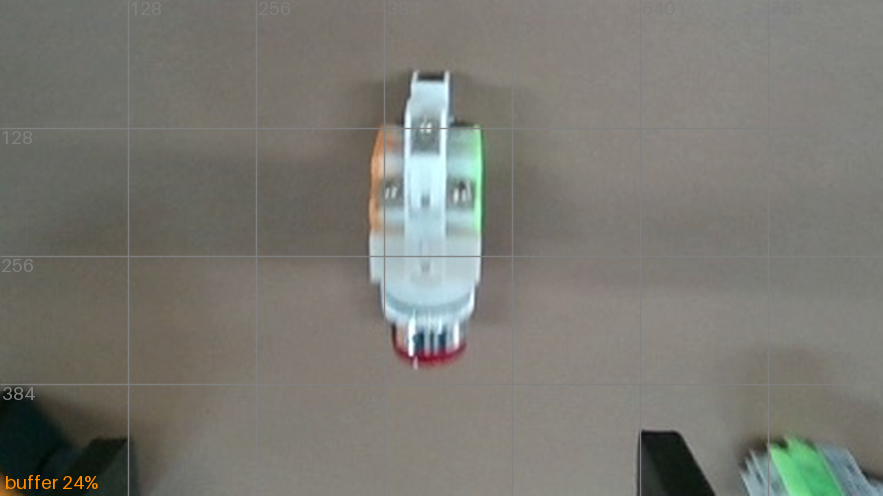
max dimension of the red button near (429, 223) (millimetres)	85
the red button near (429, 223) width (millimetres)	29
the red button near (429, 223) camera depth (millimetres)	223
